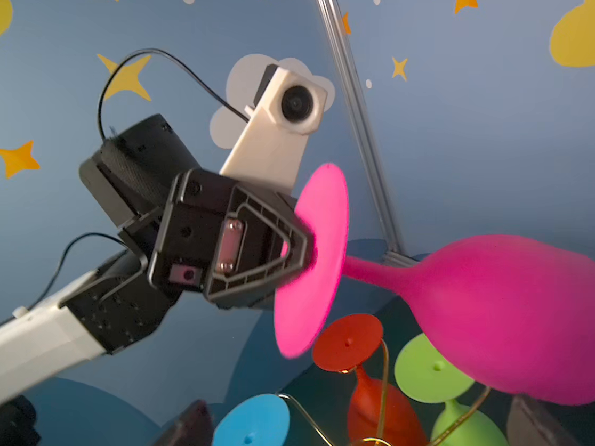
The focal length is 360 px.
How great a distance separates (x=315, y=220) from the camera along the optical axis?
17.6 cm

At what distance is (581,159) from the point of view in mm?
463

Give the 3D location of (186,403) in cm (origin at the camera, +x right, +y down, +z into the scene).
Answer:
(-23.3, 36.9, 85.3)

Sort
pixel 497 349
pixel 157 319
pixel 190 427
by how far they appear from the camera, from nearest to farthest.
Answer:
pixel 190 427
pixel 497 349
pixel 157 319

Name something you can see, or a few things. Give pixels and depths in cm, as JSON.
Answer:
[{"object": "bowl", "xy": [519, 326], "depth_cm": 15.3}]

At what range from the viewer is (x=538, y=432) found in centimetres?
7.4

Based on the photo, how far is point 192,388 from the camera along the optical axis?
85.0cm

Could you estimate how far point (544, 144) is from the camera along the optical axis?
0.50 meters

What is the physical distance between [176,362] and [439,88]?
29.63 inches

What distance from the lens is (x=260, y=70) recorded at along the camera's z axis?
2.600 feet

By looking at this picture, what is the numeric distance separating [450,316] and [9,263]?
29.79 inches

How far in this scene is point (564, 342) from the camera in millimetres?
149

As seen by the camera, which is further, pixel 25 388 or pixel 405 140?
pixel 405 140

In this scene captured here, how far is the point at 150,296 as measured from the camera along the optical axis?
0.984ft

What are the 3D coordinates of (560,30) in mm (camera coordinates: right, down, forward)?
(349, -239, 419)

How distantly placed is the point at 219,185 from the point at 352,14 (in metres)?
0.71

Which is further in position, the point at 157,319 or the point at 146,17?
the point at 146,17

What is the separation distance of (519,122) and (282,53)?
51.8 cm
